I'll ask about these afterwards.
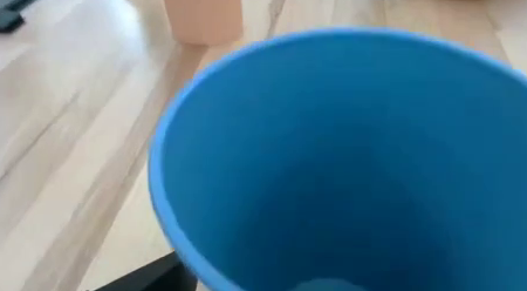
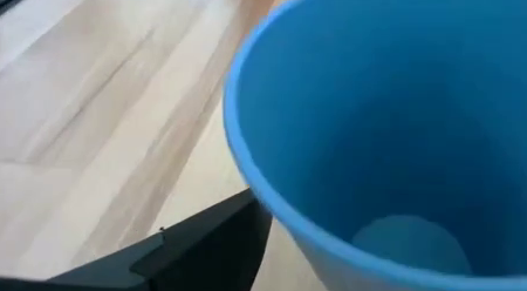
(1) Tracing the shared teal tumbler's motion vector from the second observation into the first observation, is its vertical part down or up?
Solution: down
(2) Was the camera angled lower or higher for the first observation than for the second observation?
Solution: higher
